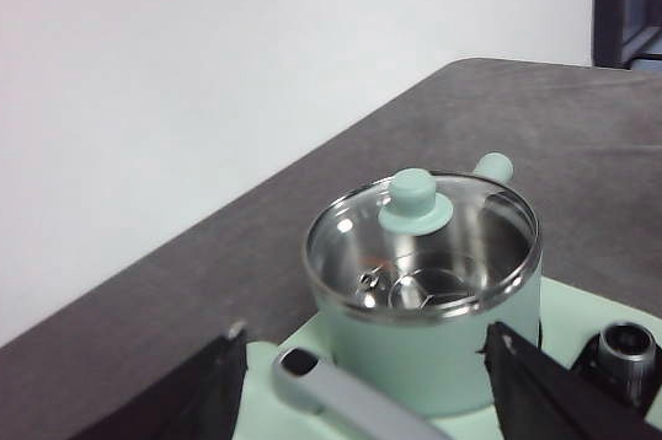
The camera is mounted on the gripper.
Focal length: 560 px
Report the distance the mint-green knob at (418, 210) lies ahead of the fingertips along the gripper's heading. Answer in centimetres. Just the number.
23.3

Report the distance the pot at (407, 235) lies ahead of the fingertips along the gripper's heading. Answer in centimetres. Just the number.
24.2

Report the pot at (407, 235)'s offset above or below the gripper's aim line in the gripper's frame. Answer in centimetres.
down: 7.8

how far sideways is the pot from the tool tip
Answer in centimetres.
right: 2.7

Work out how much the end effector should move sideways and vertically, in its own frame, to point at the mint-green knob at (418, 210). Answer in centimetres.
right: 3.3 and down: 5.7

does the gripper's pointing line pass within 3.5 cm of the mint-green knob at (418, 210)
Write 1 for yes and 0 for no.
0

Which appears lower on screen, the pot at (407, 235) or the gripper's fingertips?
the gripper's fingertips

